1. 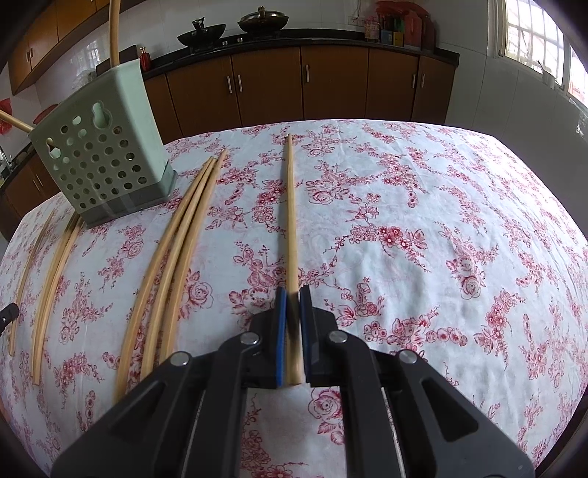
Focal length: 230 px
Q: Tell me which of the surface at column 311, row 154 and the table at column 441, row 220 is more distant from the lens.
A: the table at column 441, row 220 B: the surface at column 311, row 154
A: B
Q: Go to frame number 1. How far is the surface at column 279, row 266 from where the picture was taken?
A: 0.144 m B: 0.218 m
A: A
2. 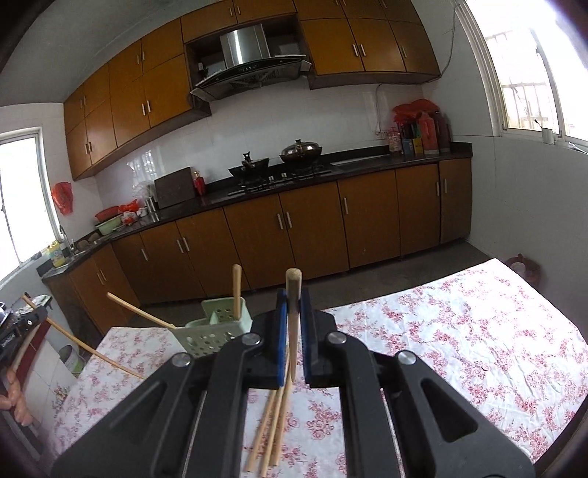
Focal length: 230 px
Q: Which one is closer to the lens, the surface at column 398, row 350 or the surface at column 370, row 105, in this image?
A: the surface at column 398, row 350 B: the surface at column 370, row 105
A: A
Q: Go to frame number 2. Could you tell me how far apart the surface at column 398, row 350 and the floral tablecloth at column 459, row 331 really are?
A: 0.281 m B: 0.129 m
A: B
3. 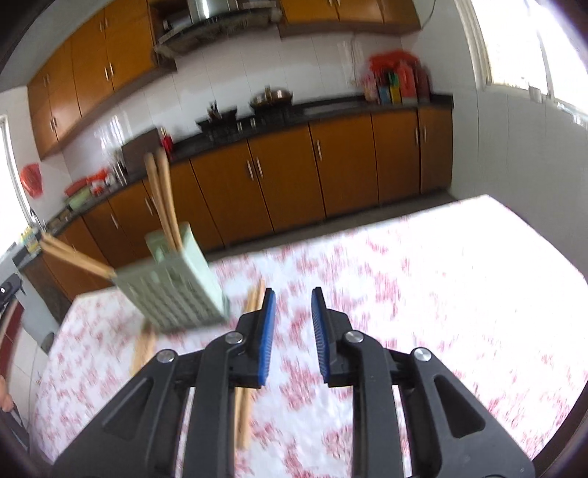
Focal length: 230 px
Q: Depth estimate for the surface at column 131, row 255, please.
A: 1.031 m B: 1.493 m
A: B
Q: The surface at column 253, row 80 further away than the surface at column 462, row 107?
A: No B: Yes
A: B
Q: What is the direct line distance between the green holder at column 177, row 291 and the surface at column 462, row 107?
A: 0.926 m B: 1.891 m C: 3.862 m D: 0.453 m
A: B
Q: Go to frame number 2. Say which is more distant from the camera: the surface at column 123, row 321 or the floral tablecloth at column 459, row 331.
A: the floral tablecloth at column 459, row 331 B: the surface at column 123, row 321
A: B
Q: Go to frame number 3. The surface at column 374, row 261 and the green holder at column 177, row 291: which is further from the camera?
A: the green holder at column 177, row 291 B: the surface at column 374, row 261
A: B
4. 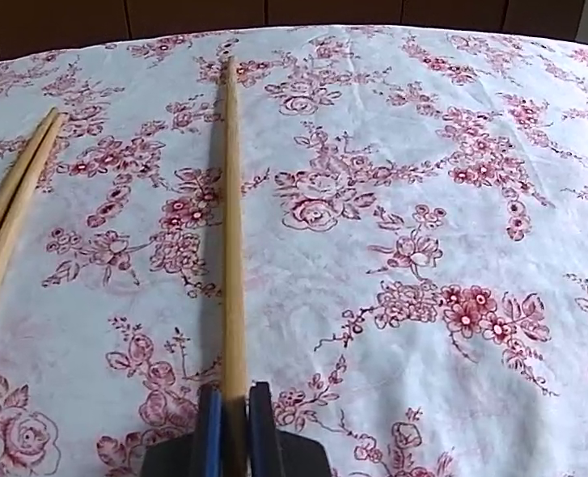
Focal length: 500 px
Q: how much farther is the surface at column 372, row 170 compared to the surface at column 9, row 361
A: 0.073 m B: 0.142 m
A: A
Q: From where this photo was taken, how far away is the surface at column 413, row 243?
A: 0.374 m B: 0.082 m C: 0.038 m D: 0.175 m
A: D
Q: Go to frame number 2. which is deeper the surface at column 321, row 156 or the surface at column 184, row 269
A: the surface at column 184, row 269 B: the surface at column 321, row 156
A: B
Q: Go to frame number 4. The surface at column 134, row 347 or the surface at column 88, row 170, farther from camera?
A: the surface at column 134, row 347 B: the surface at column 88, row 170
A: B
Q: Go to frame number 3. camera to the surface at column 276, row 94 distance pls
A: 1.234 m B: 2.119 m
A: A
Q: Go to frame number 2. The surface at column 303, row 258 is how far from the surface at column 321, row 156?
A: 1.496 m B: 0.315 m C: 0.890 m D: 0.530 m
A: C
